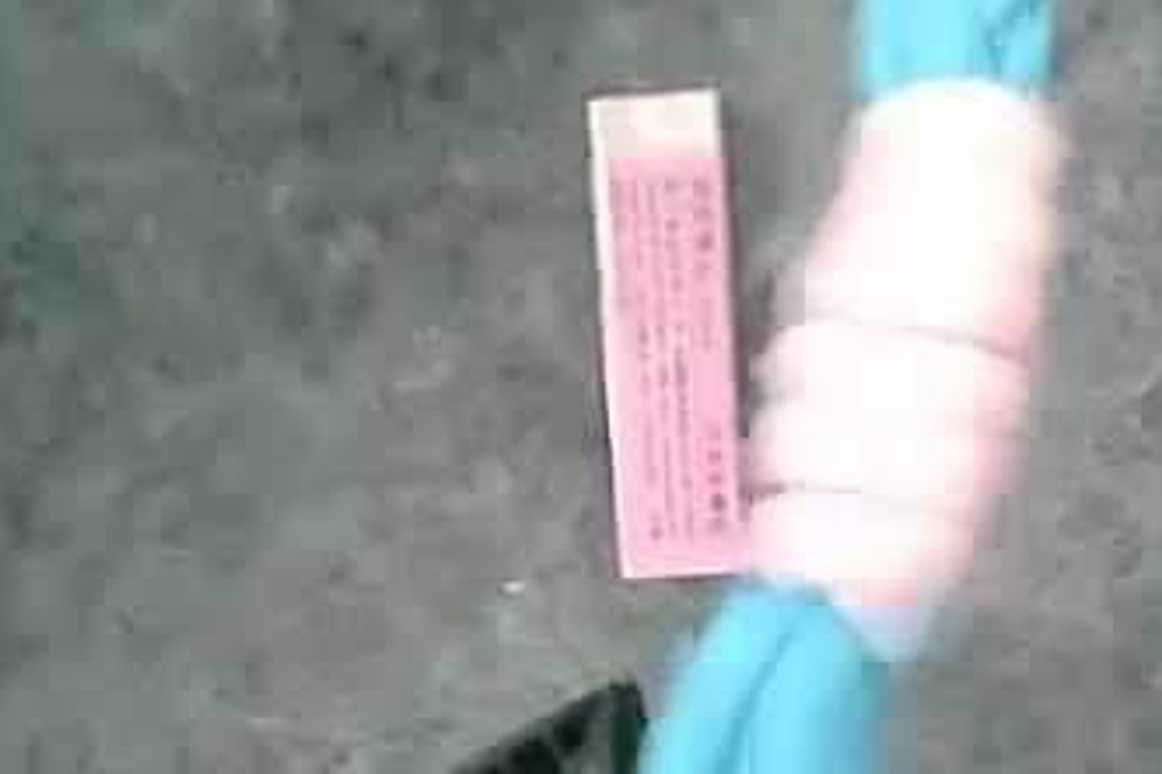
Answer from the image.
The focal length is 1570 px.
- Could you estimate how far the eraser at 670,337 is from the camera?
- The depth is 19.2 cm.
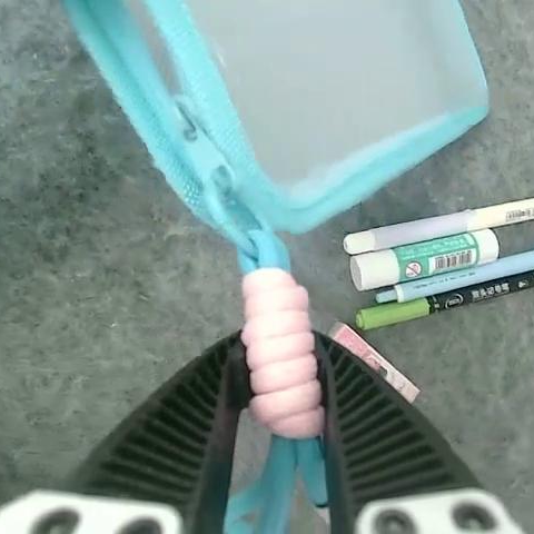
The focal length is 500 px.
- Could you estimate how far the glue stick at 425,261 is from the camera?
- The depth is 27.2 cm.
